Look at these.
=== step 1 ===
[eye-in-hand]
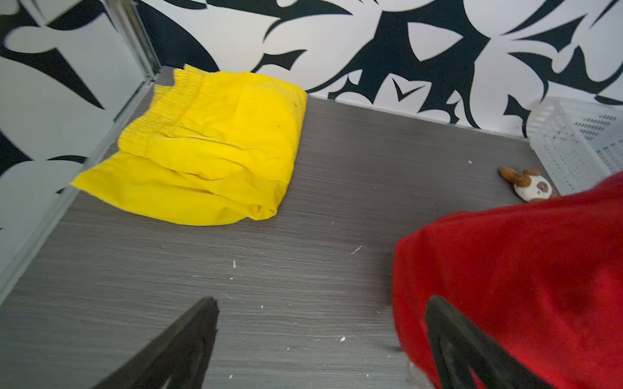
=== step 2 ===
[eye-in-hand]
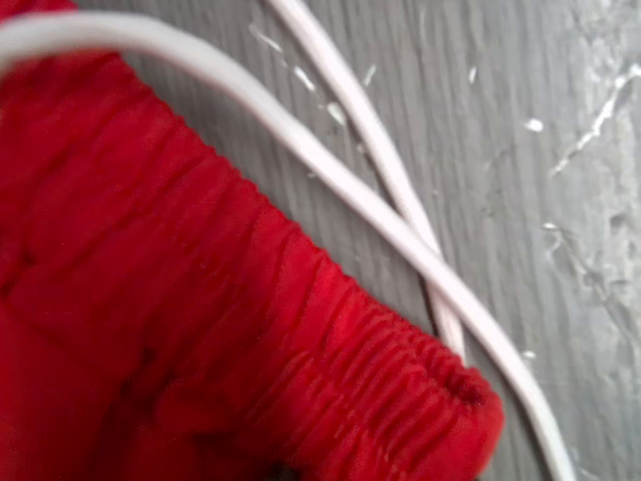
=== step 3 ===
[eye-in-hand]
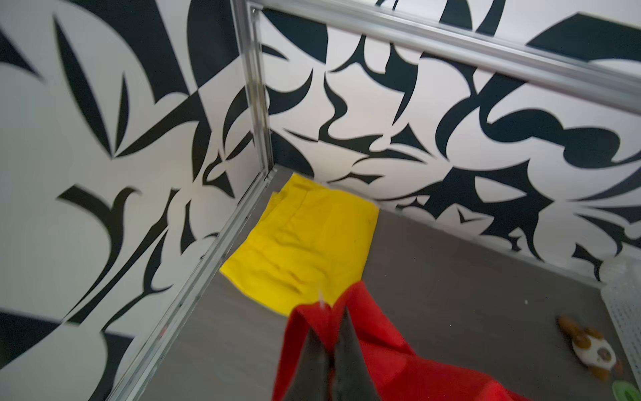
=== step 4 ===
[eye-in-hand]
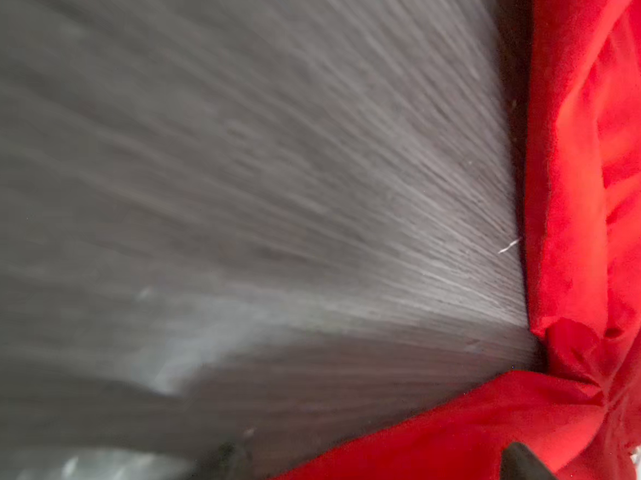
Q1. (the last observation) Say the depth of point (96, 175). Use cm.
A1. 6.7cm

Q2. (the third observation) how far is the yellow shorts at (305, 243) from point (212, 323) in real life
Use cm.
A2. 23.3cm

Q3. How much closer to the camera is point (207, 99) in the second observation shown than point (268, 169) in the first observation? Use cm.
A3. 28.4cm

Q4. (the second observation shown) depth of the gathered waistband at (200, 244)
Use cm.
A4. 8.4cm

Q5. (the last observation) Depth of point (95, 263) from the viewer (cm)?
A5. 7.1cm

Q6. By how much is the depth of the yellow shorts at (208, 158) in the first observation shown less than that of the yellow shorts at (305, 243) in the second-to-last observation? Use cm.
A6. 17.2cm

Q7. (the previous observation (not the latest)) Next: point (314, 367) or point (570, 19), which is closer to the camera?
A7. Point (314, 367)

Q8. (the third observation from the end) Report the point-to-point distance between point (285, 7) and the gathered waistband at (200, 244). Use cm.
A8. 4.5cm

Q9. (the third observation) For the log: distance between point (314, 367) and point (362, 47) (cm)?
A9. 44.5cm

